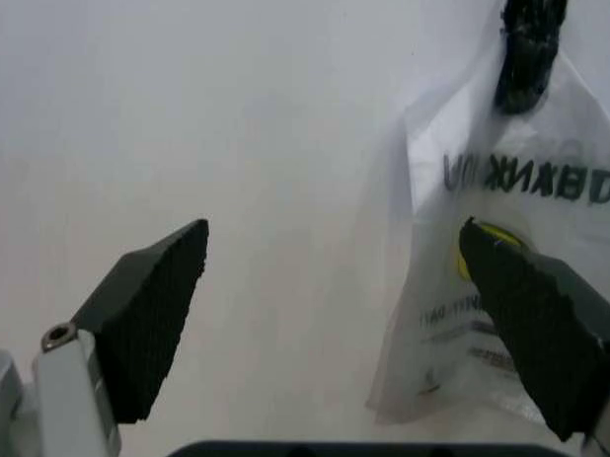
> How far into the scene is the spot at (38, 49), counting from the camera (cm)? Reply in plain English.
I'd estimate 38.0 cm.
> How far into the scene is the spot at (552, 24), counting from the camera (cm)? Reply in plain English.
I'd estimate 35.5 cm.
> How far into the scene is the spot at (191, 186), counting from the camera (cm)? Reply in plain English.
I'd estimate 42.1 cm.
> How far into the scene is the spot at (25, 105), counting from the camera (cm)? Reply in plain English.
I'd estimate 39.3 cm.
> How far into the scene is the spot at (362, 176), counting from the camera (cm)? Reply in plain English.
I'd estimate 42.5 cm.
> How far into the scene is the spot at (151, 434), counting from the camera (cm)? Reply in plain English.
I'd estimate 50.6 cm.
